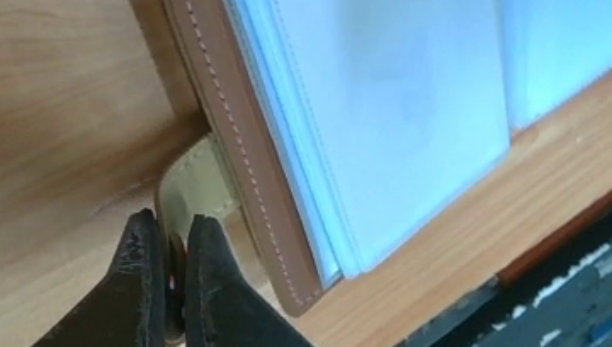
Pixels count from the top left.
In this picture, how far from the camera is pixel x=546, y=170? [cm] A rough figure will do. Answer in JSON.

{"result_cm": 25}

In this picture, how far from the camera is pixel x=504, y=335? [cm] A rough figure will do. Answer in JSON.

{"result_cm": 30}

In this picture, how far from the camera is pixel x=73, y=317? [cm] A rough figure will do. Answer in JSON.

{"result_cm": 9}

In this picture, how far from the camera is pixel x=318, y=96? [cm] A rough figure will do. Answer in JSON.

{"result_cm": 15}

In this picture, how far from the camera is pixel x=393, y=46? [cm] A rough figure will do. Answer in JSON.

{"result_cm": 16}

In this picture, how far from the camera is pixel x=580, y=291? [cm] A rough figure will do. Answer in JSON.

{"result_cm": 33}

